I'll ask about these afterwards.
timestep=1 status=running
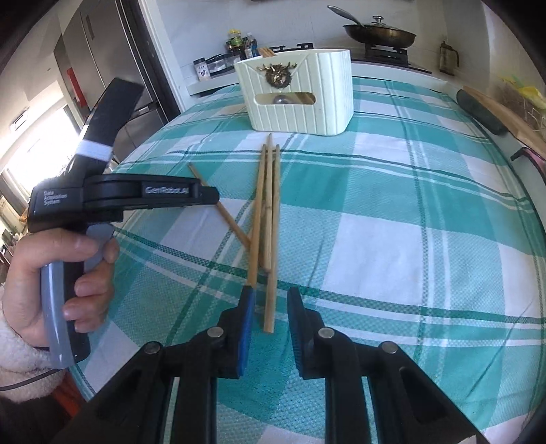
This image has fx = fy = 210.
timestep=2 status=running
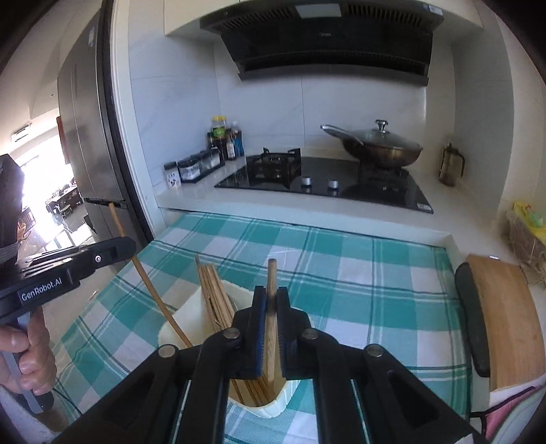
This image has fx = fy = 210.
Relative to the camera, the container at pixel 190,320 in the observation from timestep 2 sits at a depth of 253 millimeters.
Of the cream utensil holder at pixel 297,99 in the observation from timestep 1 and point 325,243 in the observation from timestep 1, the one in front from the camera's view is point 325,243 in the observation from timestep 1.
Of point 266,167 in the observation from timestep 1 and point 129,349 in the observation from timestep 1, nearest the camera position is point 129,349 in the observation from timestep 1.
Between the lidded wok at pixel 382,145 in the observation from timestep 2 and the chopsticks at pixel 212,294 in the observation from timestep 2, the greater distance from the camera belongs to the lidded wok.
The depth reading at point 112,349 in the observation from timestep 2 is 294 millimeters.
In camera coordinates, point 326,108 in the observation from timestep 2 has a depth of 847 millimeters.
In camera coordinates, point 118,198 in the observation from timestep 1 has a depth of 92 millimeters.
